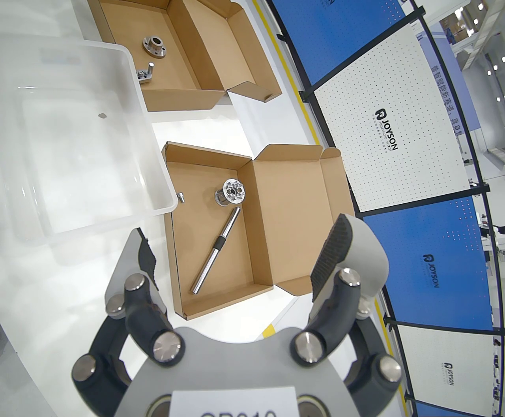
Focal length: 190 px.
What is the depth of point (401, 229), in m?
1.81
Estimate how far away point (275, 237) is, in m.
0.46
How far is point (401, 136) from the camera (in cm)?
157.6
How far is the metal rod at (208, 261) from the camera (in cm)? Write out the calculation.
Physical size ≈ 21.1 cm
Endpoints: (192, 292), (238, 207)
Size in pixels = √((238 - 192)² + (292 - 207)²) = 97 px
Depth = focal length × physical size / size in pixels = 190 × 21.1 / 97 = 41.3 cm
